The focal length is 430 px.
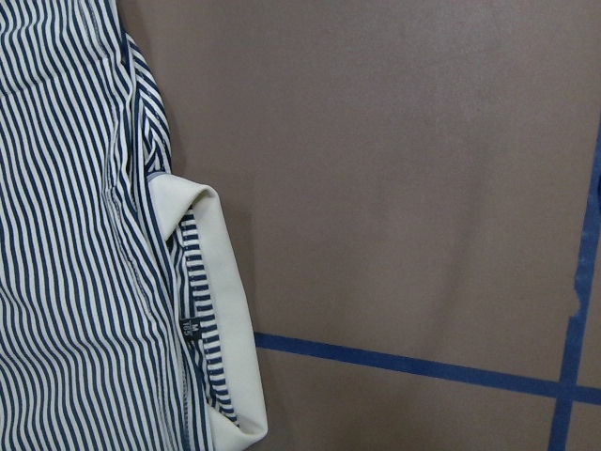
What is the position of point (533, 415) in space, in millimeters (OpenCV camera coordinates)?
(140, 116, 261)

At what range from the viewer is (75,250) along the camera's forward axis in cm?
28.5

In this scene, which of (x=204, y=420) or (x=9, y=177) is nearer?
(x=204, y=420)

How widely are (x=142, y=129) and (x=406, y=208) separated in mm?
174

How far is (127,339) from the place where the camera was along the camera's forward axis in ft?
0.906

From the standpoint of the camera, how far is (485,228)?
0.870ft

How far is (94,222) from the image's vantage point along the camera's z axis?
28.3 centimetres

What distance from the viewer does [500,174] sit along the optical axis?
0.264 metres

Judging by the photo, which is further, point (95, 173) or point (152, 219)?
point (95, 173)

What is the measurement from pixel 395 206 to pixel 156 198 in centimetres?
14.9

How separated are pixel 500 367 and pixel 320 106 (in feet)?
0.642

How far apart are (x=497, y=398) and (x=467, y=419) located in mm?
22

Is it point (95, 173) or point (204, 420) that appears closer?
point (204, 420)

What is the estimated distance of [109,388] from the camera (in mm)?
279

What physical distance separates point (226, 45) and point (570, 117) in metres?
0.218

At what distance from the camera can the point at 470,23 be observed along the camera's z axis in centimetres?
26.7

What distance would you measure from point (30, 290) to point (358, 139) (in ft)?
0.774

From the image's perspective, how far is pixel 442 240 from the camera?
268 mm

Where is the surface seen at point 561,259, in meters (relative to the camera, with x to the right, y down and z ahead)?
(0.156, 0.021, 0.260)

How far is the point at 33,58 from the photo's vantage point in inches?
11.17

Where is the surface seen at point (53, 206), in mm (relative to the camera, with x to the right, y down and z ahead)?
(-165, -12, 288)
